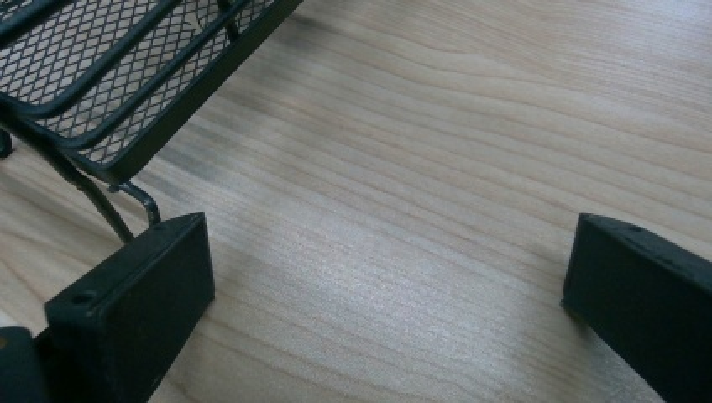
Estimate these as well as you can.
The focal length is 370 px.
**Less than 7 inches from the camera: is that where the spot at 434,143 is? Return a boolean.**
true

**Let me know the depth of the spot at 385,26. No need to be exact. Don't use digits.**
six inches

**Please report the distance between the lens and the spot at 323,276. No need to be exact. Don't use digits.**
four inches

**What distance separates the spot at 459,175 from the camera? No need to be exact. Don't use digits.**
four inches

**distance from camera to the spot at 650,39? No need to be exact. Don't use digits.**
five inches

